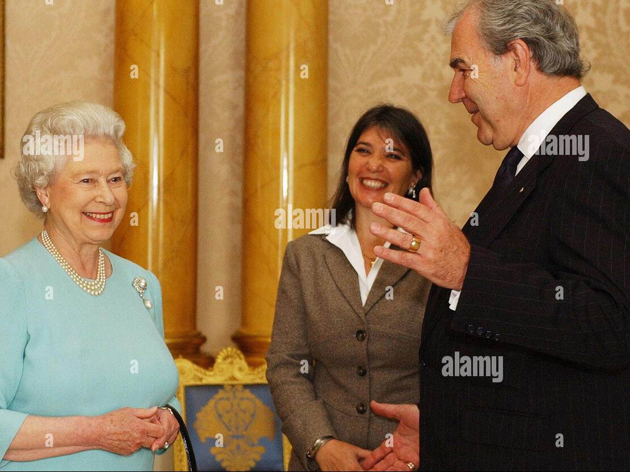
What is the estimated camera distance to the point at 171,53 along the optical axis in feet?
14.7

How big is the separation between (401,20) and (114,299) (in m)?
3.16

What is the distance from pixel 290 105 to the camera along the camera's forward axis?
4477 mm

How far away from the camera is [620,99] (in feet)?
16.0

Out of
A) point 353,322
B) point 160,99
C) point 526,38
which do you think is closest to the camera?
point 526,38

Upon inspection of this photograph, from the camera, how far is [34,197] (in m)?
2.39

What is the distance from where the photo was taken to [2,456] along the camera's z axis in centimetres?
200

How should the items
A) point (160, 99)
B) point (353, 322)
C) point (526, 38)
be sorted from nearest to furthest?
point (526, 38) < point (353, 322) < point (160, 99)

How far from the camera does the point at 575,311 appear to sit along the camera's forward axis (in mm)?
1666

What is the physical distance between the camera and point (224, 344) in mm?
4833

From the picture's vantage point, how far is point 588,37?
4.92m

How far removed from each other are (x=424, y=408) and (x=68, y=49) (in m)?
3.62

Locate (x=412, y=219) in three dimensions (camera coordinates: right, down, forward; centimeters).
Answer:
(21, -4, 172)

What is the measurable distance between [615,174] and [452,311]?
0.51m

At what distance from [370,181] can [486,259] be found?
1.27 m

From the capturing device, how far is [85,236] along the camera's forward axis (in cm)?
235

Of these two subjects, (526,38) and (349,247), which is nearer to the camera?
(526,38)

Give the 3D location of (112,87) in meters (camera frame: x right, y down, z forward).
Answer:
(-1.22, -0.90, 4.87)

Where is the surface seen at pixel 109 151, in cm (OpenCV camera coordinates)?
(-61, -25, 238)

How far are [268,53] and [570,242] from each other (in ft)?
10.0

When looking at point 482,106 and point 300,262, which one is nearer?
point 482,106

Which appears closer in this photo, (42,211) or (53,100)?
(42,211)

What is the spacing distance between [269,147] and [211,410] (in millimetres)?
1578
